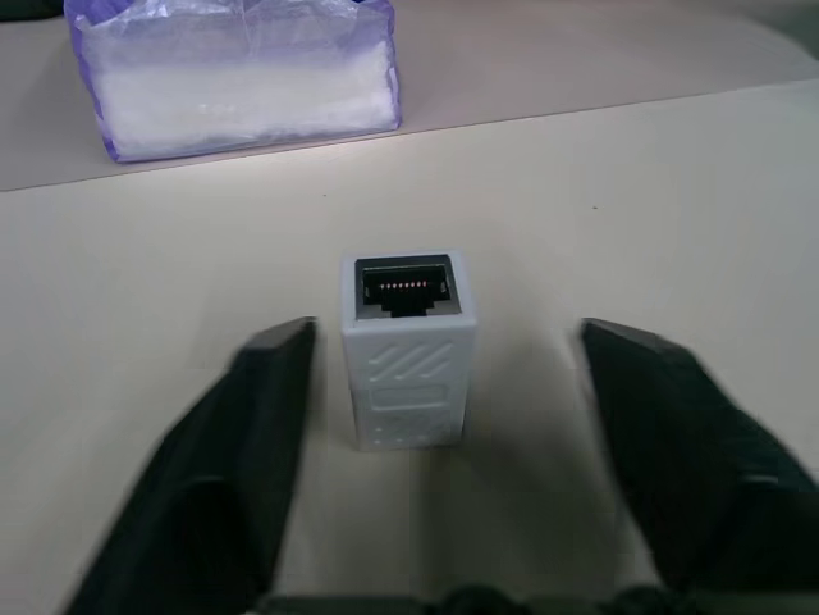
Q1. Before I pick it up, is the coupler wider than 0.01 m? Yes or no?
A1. yes

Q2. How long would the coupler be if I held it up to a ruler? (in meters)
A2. 0.035

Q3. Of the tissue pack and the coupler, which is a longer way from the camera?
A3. tissue pack

